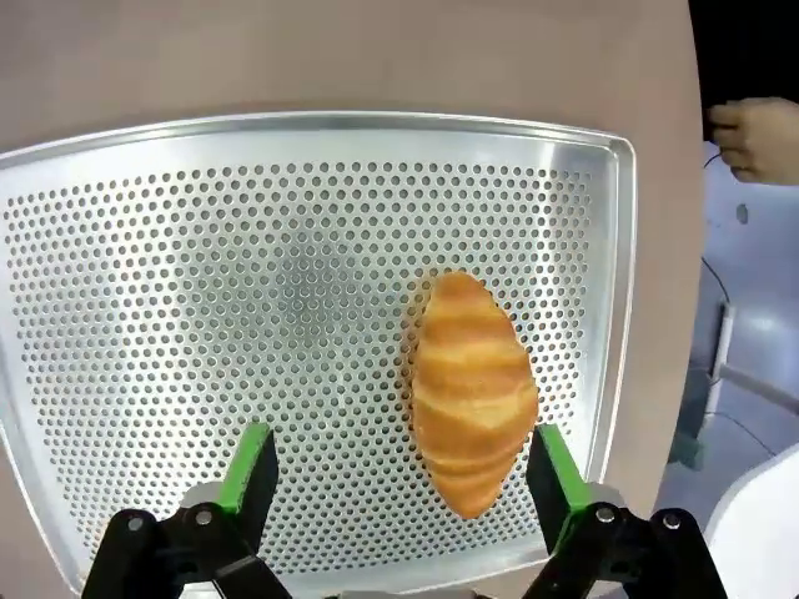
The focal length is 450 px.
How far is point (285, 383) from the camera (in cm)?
23.6
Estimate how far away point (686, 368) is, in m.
0.30
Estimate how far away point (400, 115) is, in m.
0.21
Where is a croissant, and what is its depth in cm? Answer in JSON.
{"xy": [471, 391], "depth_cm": 20.9}
